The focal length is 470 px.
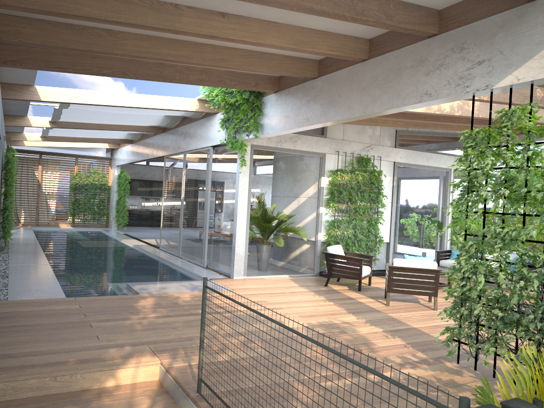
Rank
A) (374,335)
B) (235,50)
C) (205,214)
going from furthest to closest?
(205,214) → (235,50) → (374,335)

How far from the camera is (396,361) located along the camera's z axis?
4755 mm

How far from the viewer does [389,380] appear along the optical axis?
1898 mm

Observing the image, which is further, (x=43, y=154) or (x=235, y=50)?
(x=43, y=154)

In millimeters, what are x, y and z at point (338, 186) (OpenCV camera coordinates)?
(1437, -384, 10158)

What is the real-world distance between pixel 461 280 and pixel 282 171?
547cm

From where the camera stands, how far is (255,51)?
21.2ft

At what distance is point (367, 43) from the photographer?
598 cm

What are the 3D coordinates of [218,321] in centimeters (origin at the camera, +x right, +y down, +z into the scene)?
(-68, 147, 593)

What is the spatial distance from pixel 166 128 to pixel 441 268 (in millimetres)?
8543

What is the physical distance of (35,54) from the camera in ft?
20.4

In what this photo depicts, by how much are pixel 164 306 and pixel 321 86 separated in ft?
12.6

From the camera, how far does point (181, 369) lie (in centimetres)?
420

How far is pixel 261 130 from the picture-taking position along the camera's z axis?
27.7ft

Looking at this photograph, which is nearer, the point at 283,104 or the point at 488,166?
the point at 488,166

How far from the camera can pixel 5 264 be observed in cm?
947

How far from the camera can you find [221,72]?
7.49 metres

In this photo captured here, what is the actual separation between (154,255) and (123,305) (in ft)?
19.9

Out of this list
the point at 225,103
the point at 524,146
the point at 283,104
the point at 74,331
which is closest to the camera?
the point at 524,146

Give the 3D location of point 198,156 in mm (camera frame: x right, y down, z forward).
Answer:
(-1744, -1135, 11247)

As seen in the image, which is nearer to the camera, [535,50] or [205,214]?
[535,50]

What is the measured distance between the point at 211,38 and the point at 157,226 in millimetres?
19032

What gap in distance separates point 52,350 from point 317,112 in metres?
4.57
